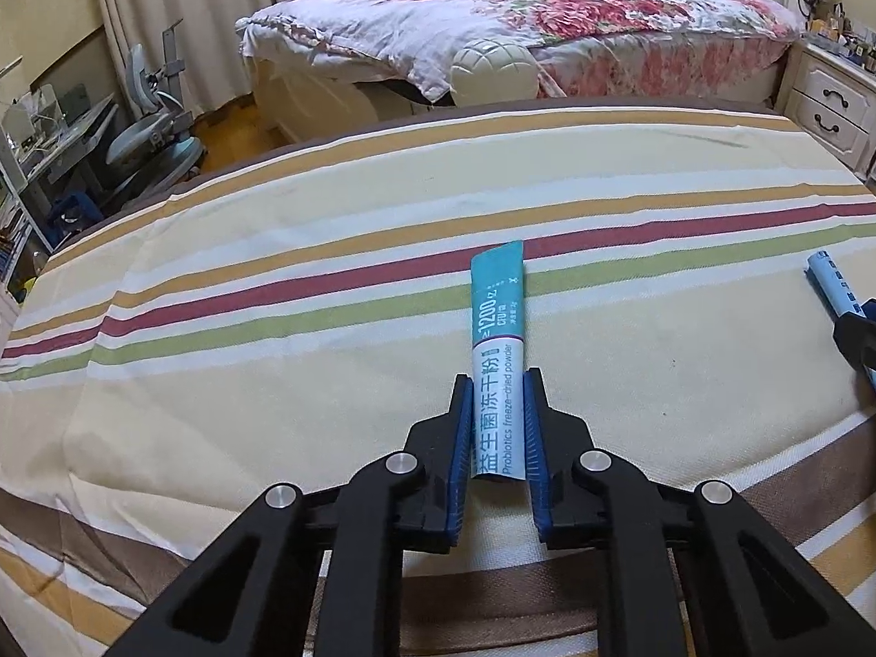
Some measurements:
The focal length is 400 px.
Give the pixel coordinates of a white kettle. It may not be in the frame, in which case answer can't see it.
can't see it
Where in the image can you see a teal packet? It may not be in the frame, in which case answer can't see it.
(498, 345)
